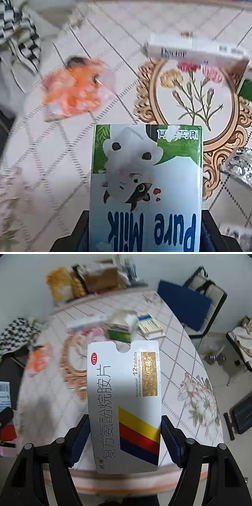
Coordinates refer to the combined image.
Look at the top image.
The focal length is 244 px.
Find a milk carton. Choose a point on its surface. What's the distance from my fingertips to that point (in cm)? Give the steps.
Where the fingertips would meet: at (146, 216), depth ≈ 13.1 cm
Milk carton: at (144, 220), depth ≈ 9.4 cm
Ahead = object depth − fingertip depth = 9.4 − 13.1 = -3.7 cm
Right of the fingertips ≈ -0.1 cm
Down from the fingertips ≈ -0.8 cm
Straight-line distance = √(ahead² + right² + down²) = √((-3.7)² + (-0.1)² + (-0.8)²) = 3.8 cm
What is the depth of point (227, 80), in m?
0.43
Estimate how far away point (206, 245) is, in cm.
9.0
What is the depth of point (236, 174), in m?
0.33
